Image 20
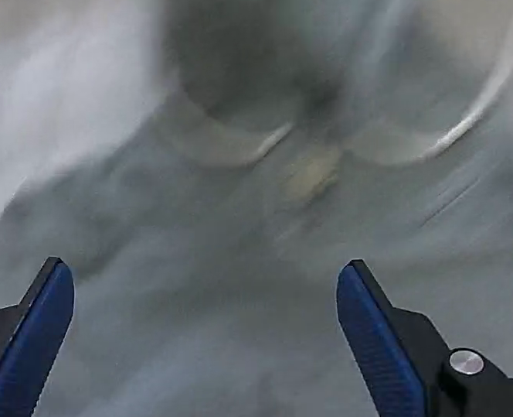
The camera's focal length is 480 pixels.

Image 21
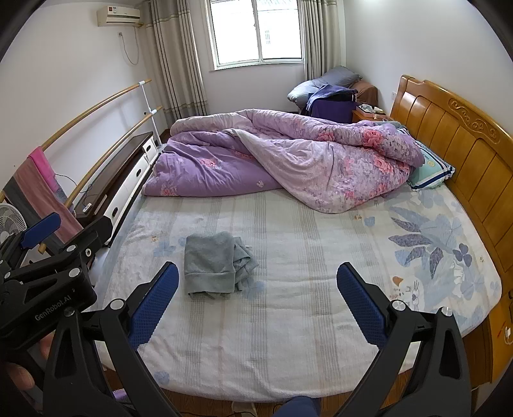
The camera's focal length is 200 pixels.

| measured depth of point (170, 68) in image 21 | 2322 mm |
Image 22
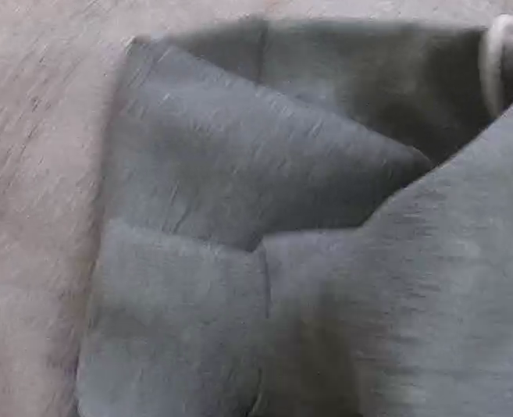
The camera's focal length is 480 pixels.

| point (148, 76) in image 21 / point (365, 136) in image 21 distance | 3285 mm |
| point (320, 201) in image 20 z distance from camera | 299 mm |
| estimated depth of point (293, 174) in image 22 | 169 mm |
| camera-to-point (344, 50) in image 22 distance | 185 mm |
